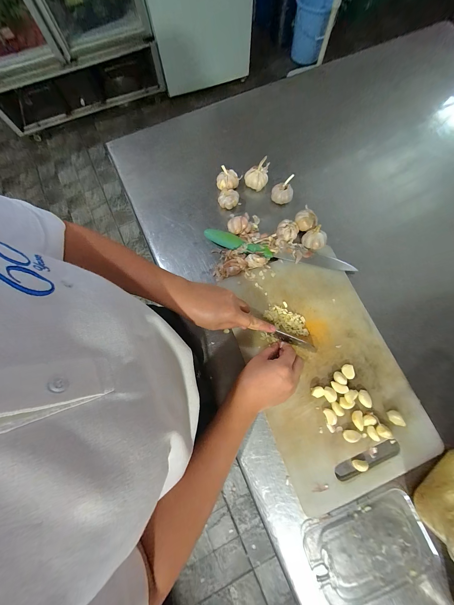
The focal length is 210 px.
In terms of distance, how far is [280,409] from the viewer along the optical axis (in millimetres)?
355

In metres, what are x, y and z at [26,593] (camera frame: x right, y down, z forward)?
(-0.102, 0.149, 0.109)

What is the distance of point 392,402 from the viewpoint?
1.175 feet

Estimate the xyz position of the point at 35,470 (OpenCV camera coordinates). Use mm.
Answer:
(-108, 94, 119)

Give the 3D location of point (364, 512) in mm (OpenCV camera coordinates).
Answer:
(205, 314, 317)

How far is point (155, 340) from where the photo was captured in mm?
237

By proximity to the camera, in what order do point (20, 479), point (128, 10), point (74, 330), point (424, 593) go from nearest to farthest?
1. point (20, 479)
2. point (74, 330)
3. point (424, 593)
4. point (128, 10)

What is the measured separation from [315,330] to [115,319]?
1.077 ft

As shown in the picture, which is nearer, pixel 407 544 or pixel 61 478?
pixel 61 478

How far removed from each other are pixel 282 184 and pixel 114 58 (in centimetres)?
213.4

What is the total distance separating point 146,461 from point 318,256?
1.375 feet

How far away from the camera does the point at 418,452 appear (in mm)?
340

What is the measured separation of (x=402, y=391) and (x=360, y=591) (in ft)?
0.93

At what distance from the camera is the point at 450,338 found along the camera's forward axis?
0.40m

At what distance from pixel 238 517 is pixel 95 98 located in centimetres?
301.9

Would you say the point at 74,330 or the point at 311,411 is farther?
the point at 311,411

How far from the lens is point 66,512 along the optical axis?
4.97 inches

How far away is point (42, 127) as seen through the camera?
168.5 centimetres

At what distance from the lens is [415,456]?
0.34 m

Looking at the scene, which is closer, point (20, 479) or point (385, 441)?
point (20, 479)

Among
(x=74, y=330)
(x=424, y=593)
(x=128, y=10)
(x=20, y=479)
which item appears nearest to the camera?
(x=20, y=479)

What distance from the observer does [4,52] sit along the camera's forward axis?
4.316ft

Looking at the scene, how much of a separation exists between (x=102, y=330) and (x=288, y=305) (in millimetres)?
312
